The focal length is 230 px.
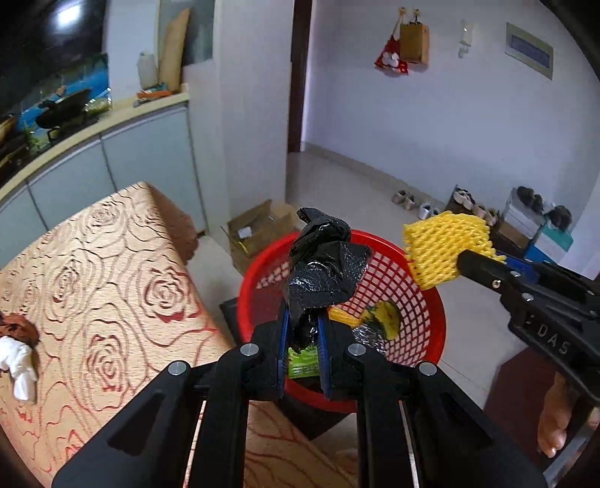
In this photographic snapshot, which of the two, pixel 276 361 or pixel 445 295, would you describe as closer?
pixel 276 361

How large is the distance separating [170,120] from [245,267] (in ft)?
2.350

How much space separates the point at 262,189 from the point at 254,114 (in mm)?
348

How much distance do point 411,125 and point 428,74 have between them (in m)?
0.455

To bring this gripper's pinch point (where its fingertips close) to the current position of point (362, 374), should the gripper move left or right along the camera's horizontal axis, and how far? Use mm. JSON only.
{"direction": "right", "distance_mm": 20}

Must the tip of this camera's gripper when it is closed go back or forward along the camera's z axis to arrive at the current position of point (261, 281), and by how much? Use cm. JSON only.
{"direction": "forward", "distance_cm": 10.7}

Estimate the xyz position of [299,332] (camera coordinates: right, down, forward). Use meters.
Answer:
(0.000, 0.038, 0.102)

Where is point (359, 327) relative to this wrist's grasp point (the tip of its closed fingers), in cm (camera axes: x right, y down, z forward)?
(7.9, 6.8, 15.4)

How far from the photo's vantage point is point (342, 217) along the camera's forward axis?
144.8 centimetres

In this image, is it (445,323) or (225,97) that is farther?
(225,97)

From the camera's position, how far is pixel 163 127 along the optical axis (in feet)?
2.345

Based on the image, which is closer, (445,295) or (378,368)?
(378,368)

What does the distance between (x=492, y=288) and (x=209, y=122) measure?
88.1 cm

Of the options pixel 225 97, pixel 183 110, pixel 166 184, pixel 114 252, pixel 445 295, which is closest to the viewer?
pixel 114 252

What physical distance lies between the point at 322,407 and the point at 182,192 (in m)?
1.072

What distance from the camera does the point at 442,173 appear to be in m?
1.444

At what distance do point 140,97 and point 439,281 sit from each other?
112.3 centimetres

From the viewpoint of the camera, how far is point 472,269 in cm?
11.9

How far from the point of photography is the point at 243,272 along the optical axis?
41.04 inches

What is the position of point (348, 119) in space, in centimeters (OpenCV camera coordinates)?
(42.8, -113.0, 176.1)

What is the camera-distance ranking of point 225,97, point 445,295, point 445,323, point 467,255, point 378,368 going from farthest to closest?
point 445,295 > point 225,97 > point 445,323 > point 467,255 > point 378,368

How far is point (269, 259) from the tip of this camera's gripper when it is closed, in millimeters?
121

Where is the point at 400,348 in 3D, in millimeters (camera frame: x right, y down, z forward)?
(122, 119, 242)

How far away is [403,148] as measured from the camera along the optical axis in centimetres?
157.5

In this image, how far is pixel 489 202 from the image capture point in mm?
1243

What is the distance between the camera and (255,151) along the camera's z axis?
838 mm

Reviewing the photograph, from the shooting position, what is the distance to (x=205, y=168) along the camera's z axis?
0.881 m
